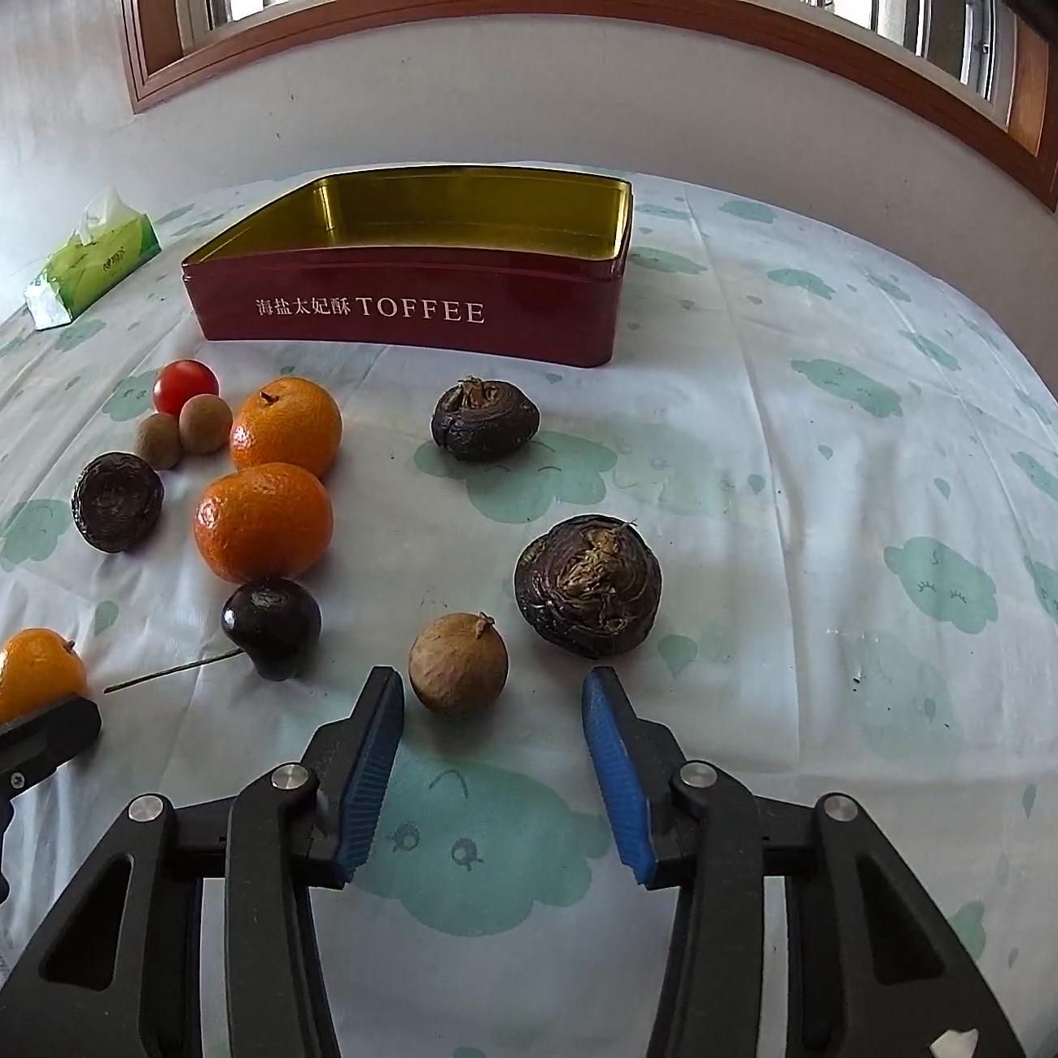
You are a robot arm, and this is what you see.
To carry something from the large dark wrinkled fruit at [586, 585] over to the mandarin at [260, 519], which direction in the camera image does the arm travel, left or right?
left
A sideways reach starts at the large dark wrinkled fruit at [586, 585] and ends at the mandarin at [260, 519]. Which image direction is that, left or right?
left
